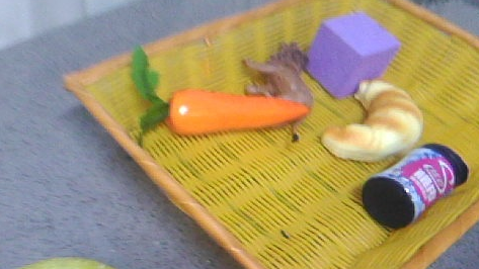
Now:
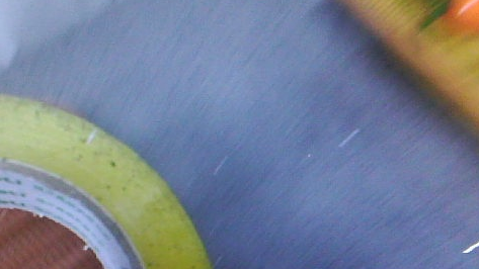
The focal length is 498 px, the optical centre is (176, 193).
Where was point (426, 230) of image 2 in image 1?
out of view
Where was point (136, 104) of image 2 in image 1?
out of view
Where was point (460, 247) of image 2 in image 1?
out of view
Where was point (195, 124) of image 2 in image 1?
out of view
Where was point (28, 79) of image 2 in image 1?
out of view
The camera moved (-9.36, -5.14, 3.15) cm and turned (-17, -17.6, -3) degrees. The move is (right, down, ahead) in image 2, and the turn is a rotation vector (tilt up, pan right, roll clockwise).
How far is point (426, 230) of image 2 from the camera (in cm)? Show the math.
Match in image 1: out of view, so can't triangulate
Depth by eye ~ 32.3 cm
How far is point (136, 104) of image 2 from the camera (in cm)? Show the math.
Match in image 1: out of view, so can't triangulate
Depth by eye ~ 37.4 cm
